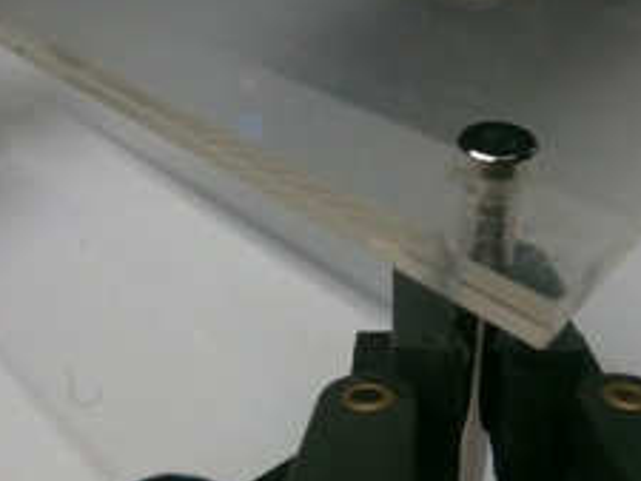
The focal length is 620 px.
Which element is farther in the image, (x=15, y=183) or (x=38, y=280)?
(x=15, y=183)

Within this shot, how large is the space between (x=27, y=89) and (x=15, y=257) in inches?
3.86

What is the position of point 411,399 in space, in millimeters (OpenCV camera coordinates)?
(11, 18, 70)

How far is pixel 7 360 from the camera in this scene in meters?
0.174

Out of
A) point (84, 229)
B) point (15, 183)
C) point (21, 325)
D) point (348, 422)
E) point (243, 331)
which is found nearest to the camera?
point (348, 422)

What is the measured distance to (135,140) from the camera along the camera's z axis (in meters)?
0.228

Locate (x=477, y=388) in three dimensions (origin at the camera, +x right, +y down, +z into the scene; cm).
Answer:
(2.2, 2.1, 8.4)

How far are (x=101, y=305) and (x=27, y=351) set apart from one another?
2.1 cm

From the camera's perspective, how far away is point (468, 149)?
76 millimetres

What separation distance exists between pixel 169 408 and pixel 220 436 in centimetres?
1.6

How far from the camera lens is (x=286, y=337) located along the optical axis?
6.18 inches

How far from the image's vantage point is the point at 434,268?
74 mm

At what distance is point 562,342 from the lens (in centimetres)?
7.1

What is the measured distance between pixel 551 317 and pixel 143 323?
126 mm

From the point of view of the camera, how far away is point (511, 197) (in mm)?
75

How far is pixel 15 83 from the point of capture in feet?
0.902

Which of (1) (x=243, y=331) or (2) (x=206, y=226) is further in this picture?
(2) (x=206, y=226)
